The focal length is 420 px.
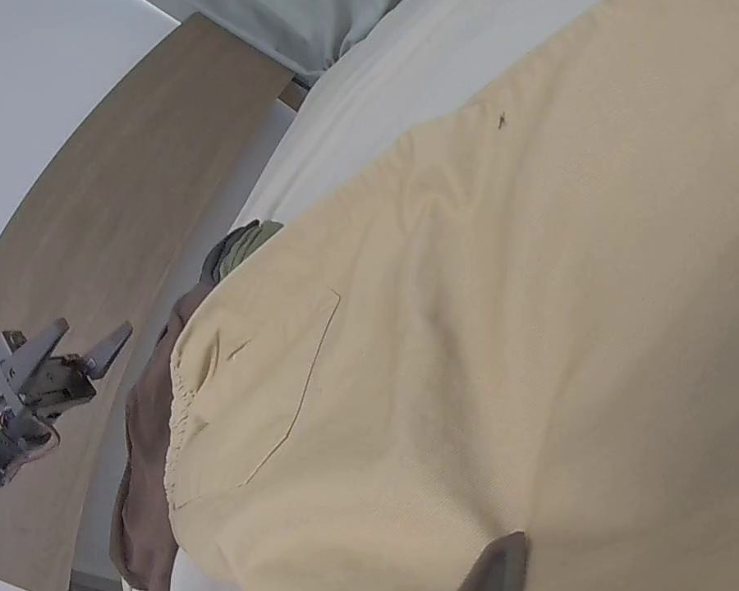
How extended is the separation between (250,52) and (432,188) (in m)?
1.366

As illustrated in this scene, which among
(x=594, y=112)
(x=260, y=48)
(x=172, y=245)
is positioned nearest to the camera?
(x=594, y=112)

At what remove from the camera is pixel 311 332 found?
0.271m

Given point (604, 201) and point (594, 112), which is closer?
point (604, 201)

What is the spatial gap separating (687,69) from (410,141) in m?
0.154

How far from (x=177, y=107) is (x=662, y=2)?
1261mm

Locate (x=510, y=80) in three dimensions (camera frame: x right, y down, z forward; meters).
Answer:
(0.071, -0.121, 0.215)

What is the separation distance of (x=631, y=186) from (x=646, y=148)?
17 mm

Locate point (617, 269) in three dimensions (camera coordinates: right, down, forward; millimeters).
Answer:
(76, -9, 118)

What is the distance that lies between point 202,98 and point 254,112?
15.5cm

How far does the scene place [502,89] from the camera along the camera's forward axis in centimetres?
21.7

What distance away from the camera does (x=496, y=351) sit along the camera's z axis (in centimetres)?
14.6

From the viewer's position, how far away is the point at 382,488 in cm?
14.6

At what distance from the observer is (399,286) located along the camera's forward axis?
20.7 centimetres

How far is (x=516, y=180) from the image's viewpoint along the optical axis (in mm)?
175

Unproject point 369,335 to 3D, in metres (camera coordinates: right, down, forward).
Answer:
(0.000, 0.019, 0.212)

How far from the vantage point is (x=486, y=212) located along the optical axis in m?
0.186

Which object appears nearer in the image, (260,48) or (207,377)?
(207,377)

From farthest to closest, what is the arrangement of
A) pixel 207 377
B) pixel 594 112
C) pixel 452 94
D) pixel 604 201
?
pixel 207 377
pixel 452 94
pixel 594 112
pixel 604 201

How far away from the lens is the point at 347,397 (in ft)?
0.651

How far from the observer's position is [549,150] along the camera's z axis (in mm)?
164

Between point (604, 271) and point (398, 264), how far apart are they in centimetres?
11.6

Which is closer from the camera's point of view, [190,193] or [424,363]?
[424,363]
